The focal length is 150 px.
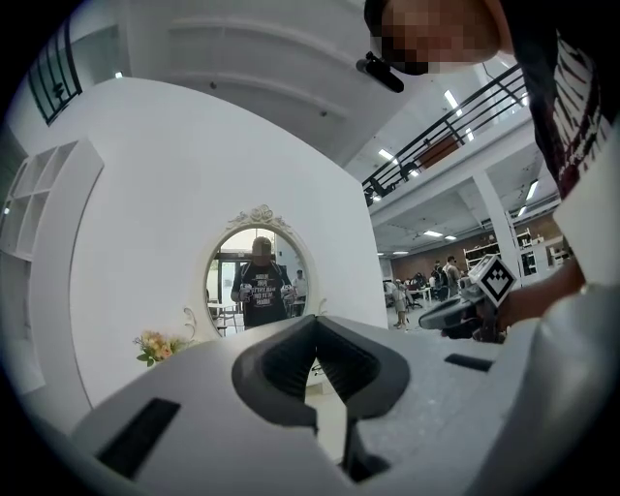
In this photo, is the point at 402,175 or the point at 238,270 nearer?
the point at 238,270

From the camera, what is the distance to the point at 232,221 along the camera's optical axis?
1.932 ft

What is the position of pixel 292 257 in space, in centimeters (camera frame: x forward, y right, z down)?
(71.2, -9.8, 5.5)

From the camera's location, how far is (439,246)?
4980 millimetres

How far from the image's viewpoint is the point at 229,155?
2.185ft

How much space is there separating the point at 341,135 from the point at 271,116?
222.5cm

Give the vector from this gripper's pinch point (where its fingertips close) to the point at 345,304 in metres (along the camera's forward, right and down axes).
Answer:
(0.647, 0.174, 0.268)

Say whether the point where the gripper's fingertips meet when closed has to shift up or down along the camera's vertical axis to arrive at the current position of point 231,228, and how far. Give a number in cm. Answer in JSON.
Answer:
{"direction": "up", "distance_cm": 13.1}

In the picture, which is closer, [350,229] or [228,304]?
[228,304]

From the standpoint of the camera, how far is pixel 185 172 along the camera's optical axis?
53.6 centimetres

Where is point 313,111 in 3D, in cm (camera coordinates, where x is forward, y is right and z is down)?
(327.5, 3.7, -381.3)

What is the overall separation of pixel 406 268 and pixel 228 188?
22.394 feet

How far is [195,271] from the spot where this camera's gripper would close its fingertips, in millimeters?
591

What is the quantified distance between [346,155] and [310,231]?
4833 millimetres

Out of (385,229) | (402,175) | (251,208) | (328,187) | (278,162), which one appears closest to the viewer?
(251,208)

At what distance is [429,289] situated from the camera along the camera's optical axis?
14.249 feet

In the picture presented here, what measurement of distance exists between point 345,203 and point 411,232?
171.38 inches

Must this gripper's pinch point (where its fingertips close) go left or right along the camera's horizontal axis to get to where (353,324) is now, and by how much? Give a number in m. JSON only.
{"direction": "right", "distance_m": 0.020}

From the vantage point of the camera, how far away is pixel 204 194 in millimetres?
560

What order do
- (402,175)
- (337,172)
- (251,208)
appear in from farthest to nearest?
(402,175), (337,172), (251,208)

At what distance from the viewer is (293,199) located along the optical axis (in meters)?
0.78

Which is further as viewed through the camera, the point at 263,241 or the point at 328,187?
the point at 328,187

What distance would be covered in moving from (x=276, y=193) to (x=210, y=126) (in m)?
0.67

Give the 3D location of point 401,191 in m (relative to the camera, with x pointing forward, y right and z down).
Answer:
(2.703, 1.891, -1.161)

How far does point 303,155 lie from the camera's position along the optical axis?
0.95 metres

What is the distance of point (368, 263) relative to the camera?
93.5 centimetres

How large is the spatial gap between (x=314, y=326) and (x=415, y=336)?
0.07 meters
